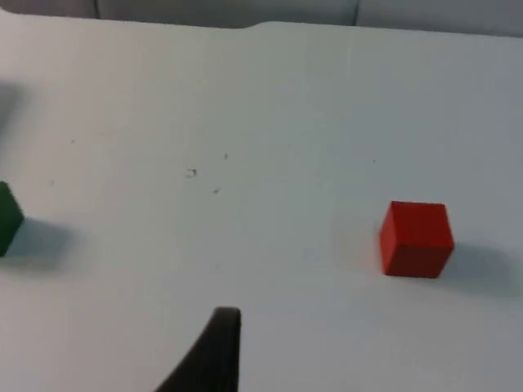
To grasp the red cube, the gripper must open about 7.1 cm.
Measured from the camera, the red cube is 43.1 cm away.
